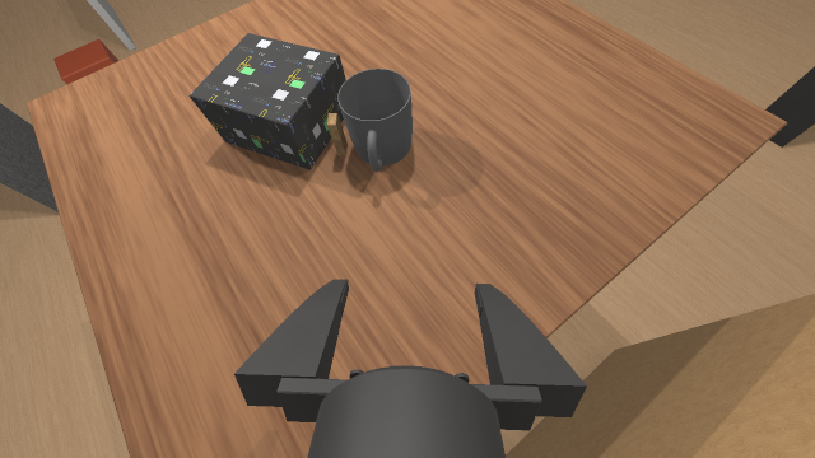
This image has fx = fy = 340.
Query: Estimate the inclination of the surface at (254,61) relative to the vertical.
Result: around 90 deg
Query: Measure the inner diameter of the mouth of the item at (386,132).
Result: around 0.081 m
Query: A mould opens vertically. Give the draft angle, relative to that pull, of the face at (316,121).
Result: around 0 deg
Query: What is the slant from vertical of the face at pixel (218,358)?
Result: around 90 deg
